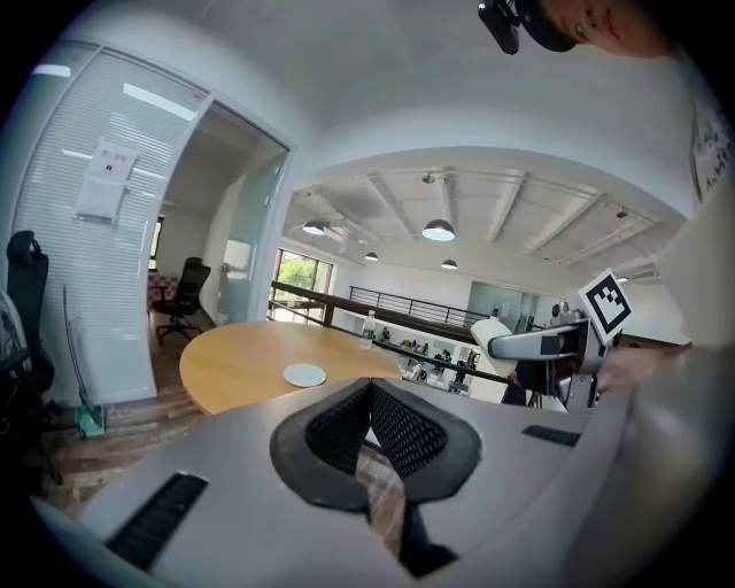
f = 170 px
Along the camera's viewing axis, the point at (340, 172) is 145 cm out.
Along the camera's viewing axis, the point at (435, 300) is 637 cm out.
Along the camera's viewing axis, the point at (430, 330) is 98 cm out.
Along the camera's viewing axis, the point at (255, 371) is 52 cm out.
